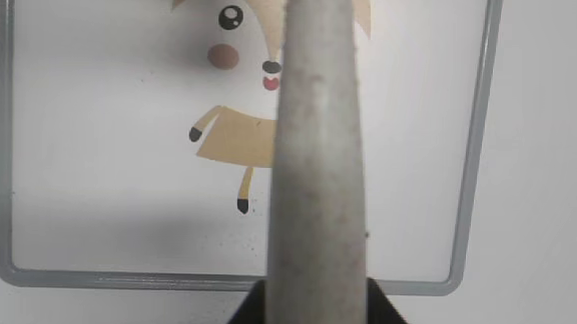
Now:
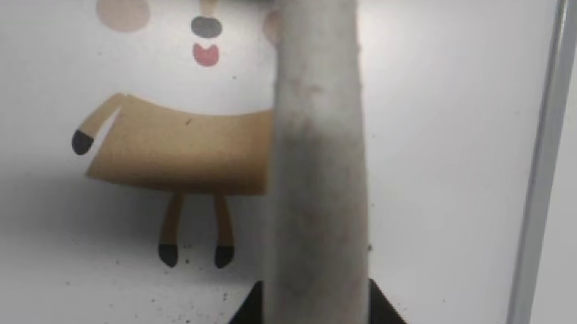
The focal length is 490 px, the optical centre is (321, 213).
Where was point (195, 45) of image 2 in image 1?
[265, 77]
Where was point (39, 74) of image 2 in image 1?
[172, 93]
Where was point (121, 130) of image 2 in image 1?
[218, 127]
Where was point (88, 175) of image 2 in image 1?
[197, 154]
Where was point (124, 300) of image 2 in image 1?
[214, 234]
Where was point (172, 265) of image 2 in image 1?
[245, 212]
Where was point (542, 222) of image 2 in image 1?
[472, 190]
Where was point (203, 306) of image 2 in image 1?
[262, 239]
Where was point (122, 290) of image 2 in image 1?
[213, 228]
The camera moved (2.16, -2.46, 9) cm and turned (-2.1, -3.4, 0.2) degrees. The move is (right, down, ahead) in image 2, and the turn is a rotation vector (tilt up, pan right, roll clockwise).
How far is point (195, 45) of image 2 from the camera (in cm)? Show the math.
Same point in image 1: (265, 77)
Lens distortion: small
Without the rotation = (265, 77) rotated by (2.1, 3.4, -0.2) degrees = (293, 58)
Shift in x = 293 - 195 = 98 px
Pixels from centre = 293 - 321 = -28 px
Depth = (focal length * move right - pixels from centre * move ahead) / shift = (490 * 2.16 - (-28) * 9) / 98 = (1058.4 - (-252)) / 98 = 1310.4 / 98 = 13.4 cm
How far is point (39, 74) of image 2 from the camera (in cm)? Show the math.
Same point in image 1: (172, 93)
Lens distortion: small
Without the rotation = (172, 93) rotated by (2.1, 3.4, -0.2) degrees = (202, 76)
Shift in x = 202 - 39 = 163 px
Pixels from centre = 202 - 321 = -119 px
Depth = (focal length * move right - pixels from centre * move ahead) / shift = (490 * 2.16 - (-119) * 9) / 163 = (1058.4 - (-1071)) / 163 = 2129.4 / 163 = 13.1 cm
